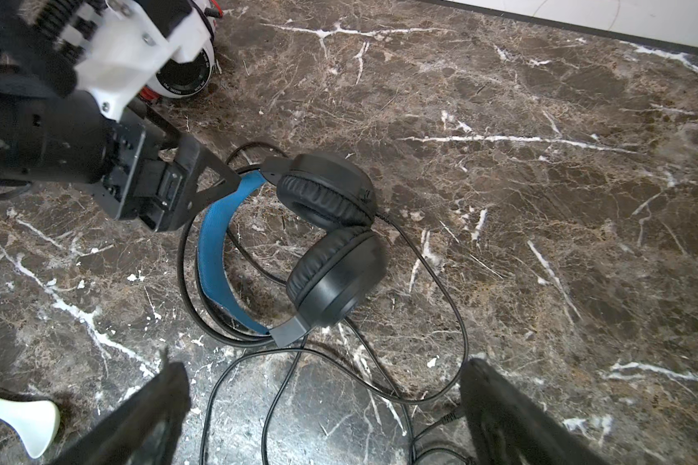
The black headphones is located 15 centimeters from the end effector's fingertips.
